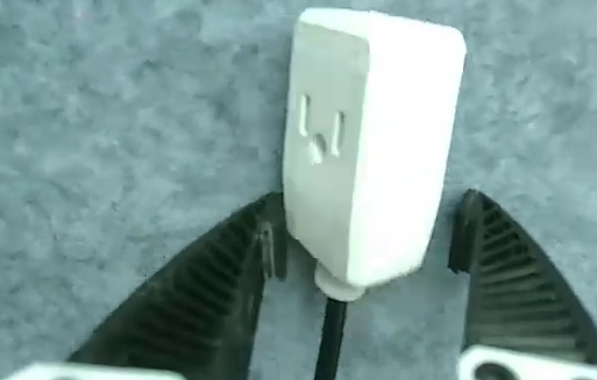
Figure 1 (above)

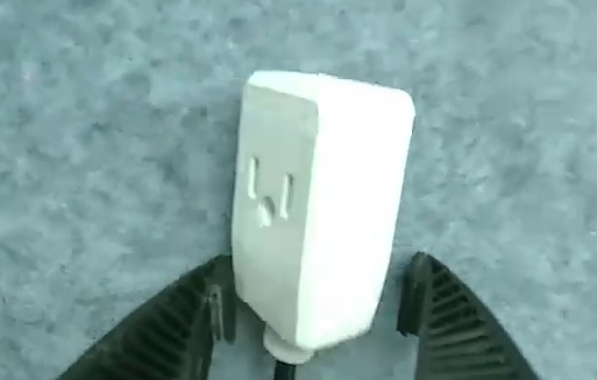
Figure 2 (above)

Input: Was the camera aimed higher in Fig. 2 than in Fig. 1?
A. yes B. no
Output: A
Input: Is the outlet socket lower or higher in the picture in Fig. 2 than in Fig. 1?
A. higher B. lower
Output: B
